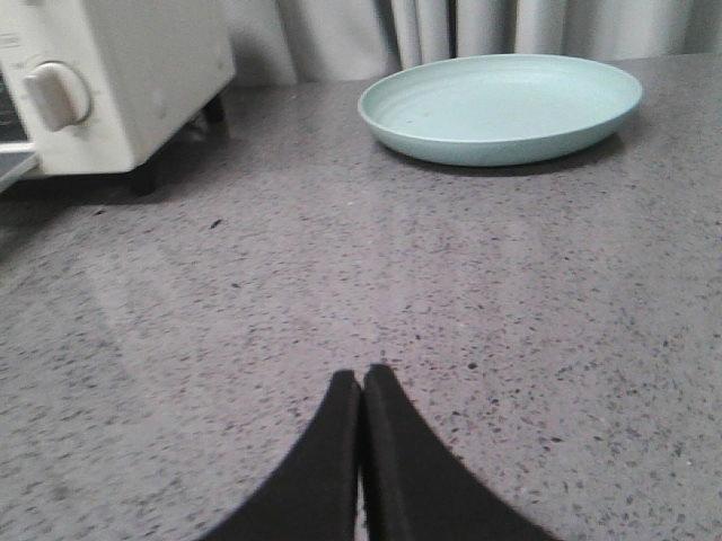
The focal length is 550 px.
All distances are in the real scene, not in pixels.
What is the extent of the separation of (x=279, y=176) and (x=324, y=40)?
27.7 cm

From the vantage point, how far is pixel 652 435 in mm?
184

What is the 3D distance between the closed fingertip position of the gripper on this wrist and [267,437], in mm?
95

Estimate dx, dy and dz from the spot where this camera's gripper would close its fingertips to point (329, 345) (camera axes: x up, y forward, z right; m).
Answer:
(-0.006, 0.120, -0.016)

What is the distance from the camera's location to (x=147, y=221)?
13.92 inches

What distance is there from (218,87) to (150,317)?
27.2 cm

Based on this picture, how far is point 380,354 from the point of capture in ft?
0.75

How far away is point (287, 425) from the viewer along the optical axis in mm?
203

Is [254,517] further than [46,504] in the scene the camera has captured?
No

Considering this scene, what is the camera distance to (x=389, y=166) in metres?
0.39

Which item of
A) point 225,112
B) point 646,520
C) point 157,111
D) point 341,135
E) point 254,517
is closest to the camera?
point 254,517

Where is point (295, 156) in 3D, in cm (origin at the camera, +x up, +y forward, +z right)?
(7.9, 42.5, -5.4)

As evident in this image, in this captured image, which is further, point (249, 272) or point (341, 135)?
point (341, 135)

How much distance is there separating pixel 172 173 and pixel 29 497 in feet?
0.90

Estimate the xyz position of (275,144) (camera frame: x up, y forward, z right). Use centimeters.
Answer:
(9.3, 45.1, -7.3)

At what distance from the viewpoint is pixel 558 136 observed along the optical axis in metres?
0.33

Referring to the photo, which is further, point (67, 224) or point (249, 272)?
point (67, 224)

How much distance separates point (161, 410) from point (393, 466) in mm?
164

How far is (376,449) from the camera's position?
0.274ft

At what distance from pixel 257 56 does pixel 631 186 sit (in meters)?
0.41

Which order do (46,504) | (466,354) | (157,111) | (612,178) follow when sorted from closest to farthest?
(46,504), (466,354), (612,178), (157,111)

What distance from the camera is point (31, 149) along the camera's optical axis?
1.169 feet

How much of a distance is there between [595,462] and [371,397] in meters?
0.12

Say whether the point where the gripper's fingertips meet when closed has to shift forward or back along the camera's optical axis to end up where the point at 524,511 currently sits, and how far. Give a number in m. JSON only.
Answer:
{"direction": "forward", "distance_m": 0.049}

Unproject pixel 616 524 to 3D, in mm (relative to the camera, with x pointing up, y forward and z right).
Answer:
(-76, 160, 72)

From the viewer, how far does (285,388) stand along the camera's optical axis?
8.61 inches

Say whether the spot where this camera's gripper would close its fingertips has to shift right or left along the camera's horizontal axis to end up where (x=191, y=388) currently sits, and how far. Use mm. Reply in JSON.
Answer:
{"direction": "left", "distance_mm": 71}
